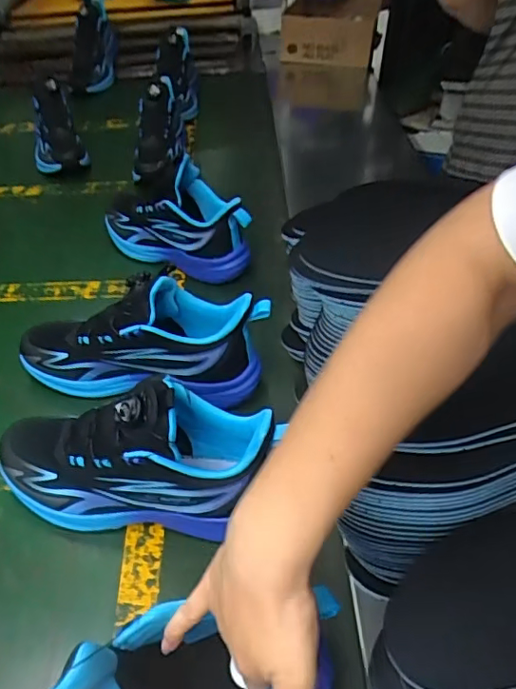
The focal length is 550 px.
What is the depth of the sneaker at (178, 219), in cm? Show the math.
Opposite edges: (105, 218), (252, 218)
Physical size across the view ≈ 20.9 cm
Size in the image = 252 − 105 = 147 px
Distance = focal length × physical size / size in the image = 550 × 20.9 / 147 = 78.2 cm
